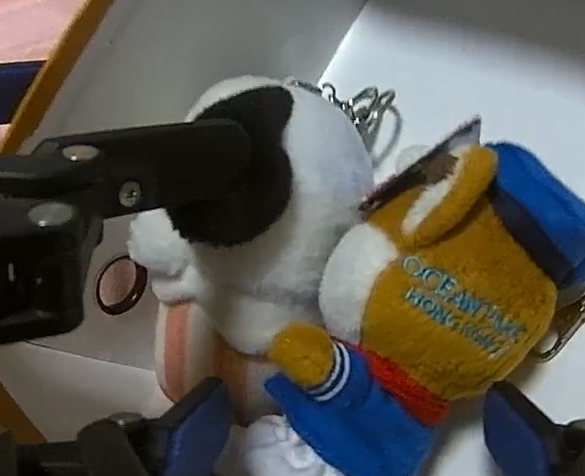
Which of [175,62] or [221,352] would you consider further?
[175,62]

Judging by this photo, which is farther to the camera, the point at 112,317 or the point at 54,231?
the point at 112,317

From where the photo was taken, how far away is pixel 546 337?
0.17 meters

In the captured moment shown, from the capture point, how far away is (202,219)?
0.15 m

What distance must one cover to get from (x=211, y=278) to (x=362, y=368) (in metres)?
0.05

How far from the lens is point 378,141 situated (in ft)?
0.74

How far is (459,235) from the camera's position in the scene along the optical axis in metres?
0.14

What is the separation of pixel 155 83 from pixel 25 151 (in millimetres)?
50

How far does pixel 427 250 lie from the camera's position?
138 mm

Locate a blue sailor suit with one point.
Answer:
[367,427]

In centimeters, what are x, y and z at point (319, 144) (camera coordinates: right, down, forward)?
(0.7, -2.4, 16.0)

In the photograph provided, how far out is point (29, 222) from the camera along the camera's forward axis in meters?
0.09

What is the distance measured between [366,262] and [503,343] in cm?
3.9

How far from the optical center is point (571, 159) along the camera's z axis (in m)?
0.19

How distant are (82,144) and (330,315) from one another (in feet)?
0.23

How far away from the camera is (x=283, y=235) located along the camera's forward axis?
15.6cm

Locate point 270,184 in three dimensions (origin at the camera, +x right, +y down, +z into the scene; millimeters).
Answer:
(-5, -13, 150)
